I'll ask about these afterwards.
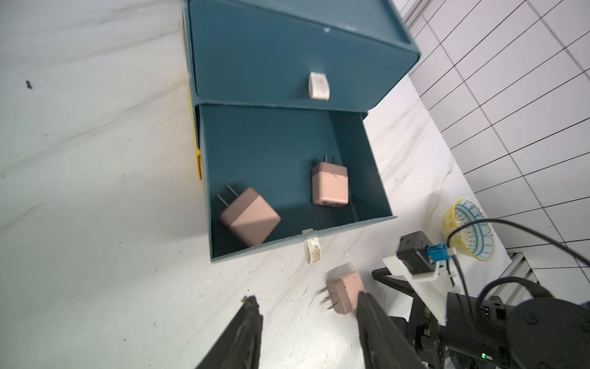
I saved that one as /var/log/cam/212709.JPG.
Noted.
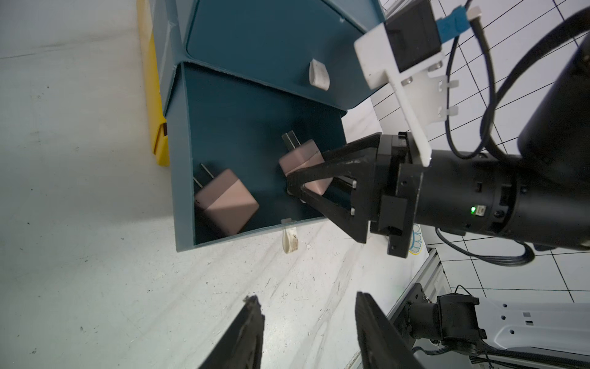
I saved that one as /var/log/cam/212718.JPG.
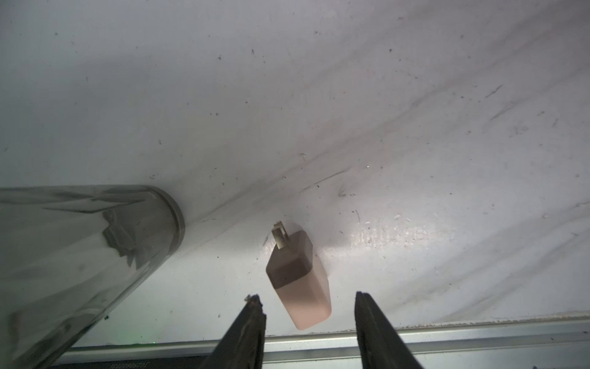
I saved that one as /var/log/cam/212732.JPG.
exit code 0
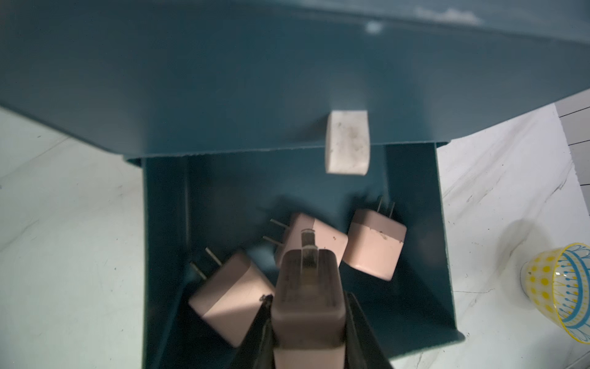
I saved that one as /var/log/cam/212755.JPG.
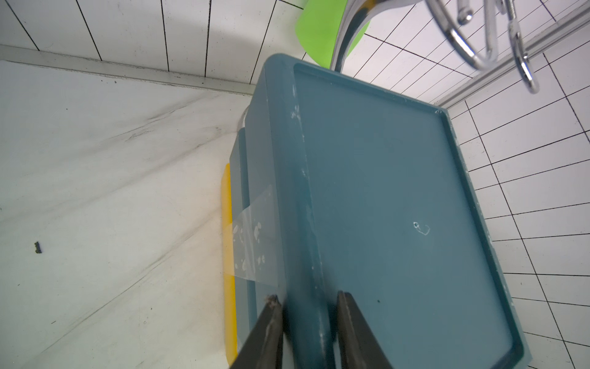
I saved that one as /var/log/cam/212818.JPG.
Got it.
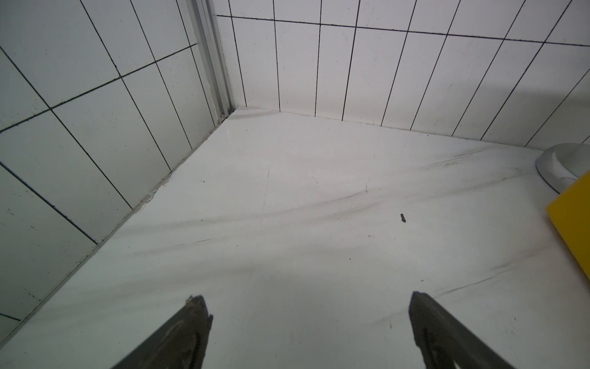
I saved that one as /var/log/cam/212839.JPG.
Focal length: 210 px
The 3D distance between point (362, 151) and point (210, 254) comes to 25 centimeters.
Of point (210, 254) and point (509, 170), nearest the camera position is point (210, 254).
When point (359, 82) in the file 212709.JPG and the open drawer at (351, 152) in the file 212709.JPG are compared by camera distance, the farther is the open drawer at (351, 152) in the file 212709.JPG.
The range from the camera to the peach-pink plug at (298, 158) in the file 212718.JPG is 20 centimeters.
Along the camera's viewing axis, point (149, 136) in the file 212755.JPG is 7 centimeters out.
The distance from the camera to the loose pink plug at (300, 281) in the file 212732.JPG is 12 centimeters.
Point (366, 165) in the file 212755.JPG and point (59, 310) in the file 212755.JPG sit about 29 centimeters from each other.
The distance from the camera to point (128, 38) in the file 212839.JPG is 26 centimeters.
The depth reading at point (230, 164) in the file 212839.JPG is 29 centimeters.
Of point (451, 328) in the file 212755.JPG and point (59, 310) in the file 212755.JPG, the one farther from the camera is point (59, 310) in the file 212755.JPG.
